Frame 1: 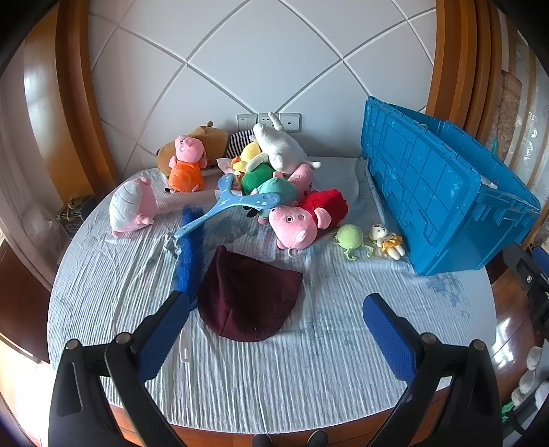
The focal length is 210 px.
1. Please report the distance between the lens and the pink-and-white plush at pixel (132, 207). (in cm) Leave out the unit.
46.9
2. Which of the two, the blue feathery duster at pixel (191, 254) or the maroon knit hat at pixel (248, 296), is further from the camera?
blue feathery duster
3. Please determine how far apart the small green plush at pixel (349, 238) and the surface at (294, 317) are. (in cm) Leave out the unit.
22.3
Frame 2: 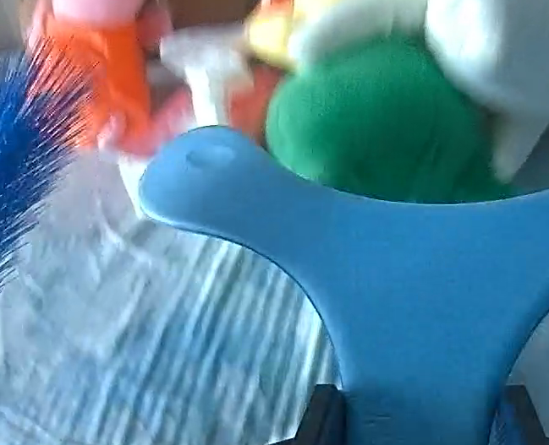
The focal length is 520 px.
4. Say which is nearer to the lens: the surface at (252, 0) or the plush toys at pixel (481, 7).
plush toys at pixel (481, 7)
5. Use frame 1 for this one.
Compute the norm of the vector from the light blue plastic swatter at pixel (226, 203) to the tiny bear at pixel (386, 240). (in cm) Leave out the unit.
40.5
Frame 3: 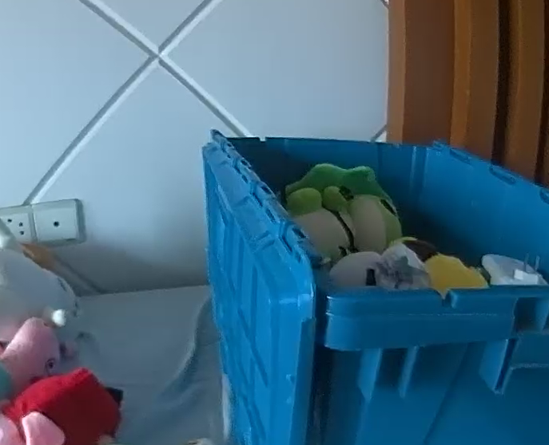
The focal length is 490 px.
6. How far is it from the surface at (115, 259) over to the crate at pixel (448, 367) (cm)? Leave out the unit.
73.8
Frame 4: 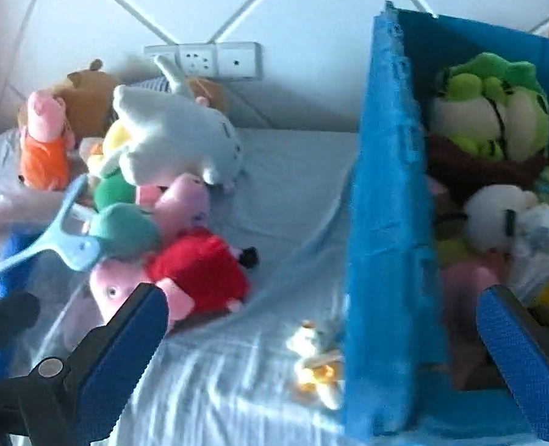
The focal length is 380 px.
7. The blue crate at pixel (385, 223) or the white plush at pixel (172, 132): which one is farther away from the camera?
white plush
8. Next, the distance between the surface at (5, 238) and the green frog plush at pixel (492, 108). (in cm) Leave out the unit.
86.6
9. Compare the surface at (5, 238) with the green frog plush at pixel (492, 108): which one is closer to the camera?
green frog plush at pixel (492, 108)
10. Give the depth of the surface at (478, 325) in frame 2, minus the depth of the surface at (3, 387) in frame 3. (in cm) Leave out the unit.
-35.4
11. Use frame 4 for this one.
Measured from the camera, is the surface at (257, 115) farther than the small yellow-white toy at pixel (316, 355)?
Yes
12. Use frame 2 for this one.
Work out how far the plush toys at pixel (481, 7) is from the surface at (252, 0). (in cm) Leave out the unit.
27.1
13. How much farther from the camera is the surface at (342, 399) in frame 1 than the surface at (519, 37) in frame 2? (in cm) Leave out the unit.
7.5
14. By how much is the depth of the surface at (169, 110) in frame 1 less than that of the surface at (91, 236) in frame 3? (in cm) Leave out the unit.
20.6
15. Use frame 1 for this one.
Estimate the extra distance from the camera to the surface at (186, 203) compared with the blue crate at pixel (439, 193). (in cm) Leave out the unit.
33.0
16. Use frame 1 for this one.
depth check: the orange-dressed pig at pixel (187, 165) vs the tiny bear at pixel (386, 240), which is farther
orange-dressed pig
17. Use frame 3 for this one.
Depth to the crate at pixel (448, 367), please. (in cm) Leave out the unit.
29.8
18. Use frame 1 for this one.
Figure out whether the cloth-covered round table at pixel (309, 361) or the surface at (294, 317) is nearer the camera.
cloth-covered round table at pixel (309, 361)
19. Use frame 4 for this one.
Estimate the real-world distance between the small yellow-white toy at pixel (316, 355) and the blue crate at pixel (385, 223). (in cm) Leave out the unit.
25.8
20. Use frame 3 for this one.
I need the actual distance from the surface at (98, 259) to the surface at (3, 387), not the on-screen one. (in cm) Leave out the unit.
43.9
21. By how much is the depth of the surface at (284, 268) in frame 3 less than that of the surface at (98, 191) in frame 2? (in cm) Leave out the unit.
8.6
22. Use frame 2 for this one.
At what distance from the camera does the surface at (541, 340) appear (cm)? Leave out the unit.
22.5
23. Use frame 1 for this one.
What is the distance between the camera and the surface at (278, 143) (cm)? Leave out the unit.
54.9
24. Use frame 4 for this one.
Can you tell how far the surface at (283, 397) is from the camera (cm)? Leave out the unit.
40.1
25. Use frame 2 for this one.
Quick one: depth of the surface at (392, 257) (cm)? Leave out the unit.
13.5
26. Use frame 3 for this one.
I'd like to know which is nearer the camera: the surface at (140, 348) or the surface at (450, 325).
surface at (450, 325)
